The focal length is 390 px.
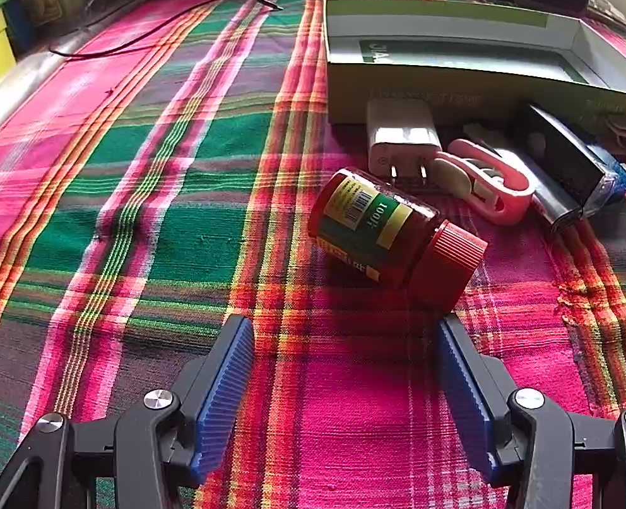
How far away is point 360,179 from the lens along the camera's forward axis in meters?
0.13

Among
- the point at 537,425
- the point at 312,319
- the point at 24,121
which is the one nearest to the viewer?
the point at 537,425

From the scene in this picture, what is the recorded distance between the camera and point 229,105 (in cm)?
22.5

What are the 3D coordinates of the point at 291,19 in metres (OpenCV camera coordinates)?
(-0.024, -0.226, 0.327)

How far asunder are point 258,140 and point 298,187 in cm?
4.7

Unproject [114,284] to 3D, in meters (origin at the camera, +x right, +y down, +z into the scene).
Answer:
(-0.083, 0.014, 0.147)

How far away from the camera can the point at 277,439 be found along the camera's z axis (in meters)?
0.11

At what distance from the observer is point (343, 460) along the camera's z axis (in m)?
0.10

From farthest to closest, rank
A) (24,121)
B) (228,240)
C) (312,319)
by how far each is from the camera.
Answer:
(24,121) → (228,240) → (312,319)

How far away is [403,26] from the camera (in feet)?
0.91

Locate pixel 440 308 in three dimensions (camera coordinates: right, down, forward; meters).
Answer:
(0.041, 0.018, 0.120)

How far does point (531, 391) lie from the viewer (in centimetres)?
7.4

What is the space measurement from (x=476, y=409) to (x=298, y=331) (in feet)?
0.23

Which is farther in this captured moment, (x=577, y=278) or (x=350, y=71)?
(x=350, y=71)

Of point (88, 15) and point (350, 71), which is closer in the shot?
point (350, 71)

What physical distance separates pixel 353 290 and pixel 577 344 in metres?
0.09

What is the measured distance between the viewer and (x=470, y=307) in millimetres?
131

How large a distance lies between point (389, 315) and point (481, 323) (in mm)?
33

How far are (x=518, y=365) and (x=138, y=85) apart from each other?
303 millimetres

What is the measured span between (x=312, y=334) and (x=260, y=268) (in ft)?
0.11

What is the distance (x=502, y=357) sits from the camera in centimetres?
11.8

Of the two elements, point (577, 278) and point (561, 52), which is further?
point (561, 52)

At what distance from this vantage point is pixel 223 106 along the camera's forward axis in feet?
0.74
